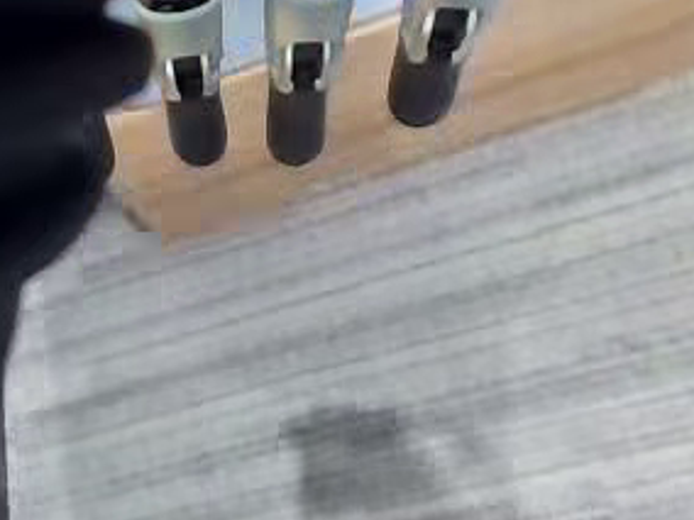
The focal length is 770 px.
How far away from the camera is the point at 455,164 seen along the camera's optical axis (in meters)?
0.668

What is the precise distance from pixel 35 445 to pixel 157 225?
21.1 centimetres

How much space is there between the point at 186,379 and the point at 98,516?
0.415 feet

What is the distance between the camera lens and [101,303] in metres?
0.636

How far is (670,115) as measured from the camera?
673 millimetres

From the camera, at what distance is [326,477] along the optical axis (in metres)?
0.580

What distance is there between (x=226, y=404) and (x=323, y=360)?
83 millimetres

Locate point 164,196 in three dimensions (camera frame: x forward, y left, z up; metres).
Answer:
(0.628, 0.150, 0.053)

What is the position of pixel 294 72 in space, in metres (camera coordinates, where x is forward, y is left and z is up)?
(0.177, 0.012, 0.043)

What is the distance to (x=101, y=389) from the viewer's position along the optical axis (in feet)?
2.014

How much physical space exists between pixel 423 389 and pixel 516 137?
0.224 meters

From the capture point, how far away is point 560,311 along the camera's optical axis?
62.0cm

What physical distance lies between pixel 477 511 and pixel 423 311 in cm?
14.4

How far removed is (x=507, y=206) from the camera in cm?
65.2

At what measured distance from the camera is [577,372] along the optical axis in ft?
1.976

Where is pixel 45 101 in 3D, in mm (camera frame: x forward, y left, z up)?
(60, 25, 13)

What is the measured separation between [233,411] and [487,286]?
21.5 centimetres

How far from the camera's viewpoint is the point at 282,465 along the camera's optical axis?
1.922 ft
